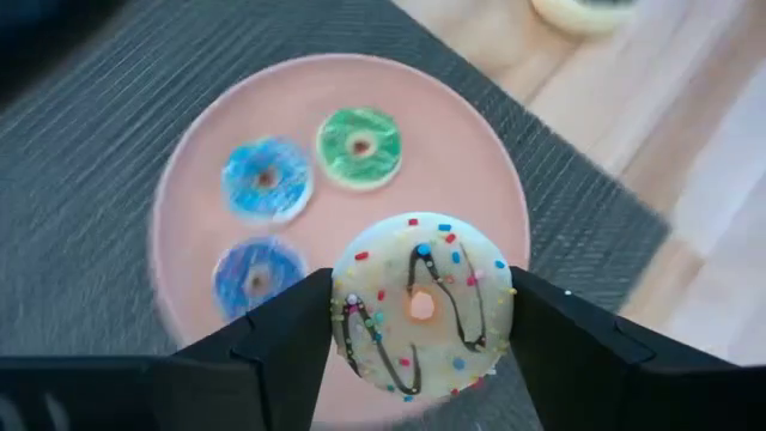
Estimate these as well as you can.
(1) Is the green donut located at (x=357, y=139) wider than a width of 3 in? Return a boolean.
Solution: false
(2) Quick one: in the image, is the small blue donut located at (x=267, y=183) right of the pink plate located at (x=456, y=180) or left of it?
Solution: left
(3) Is the small blue donut located at (x=267, y=183) too wide relative to a 4.5 in gripper opening? Return a boolean.
Solution: false
